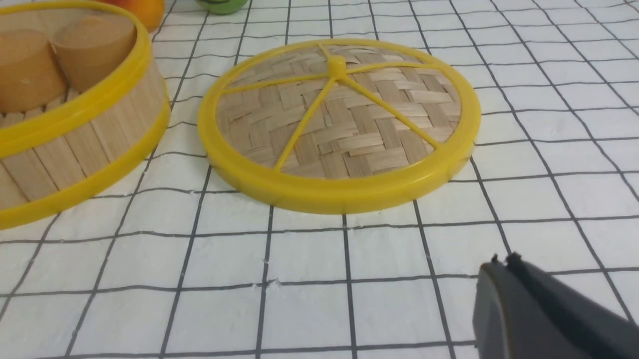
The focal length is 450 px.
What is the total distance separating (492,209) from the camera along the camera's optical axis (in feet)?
0.967

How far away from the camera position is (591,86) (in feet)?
1.293

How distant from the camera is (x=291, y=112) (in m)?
0.332

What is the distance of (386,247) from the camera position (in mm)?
276

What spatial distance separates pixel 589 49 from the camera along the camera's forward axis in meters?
0.440

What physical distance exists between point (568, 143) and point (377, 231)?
0.553 ft

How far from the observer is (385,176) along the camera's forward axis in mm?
295

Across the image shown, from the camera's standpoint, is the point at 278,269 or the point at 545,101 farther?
the point at 545,101

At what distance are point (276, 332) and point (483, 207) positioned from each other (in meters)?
0.155

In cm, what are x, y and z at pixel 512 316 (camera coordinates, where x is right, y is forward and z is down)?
(3.5, 8.6, 2.4)

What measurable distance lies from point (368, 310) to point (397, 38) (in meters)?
0.327

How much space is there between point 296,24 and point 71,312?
38.1cm

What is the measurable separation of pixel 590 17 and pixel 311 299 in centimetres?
45.3

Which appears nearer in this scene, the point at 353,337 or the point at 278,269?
the point at 353,337

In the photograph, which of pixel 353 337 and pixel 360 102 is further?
pixel 360 102

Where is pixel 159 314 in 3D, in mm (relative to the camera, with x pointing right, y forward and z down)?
(-93, 250, 70)

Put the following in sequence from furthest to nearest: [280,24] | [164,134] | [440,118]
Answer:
[280,24]
[164,134]
[440,118]

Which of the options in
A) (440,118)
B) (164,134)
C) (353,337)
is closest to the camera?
(353,337)

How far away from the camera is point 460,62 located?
0.434 meters

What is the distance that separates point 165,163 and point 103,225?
0.066m

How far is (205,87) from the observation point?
0.421m

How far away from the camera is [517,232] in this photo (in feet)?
0.918

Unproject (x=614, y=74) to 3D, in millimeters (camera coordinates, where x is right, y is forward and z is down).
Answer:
(255, 406, -102)
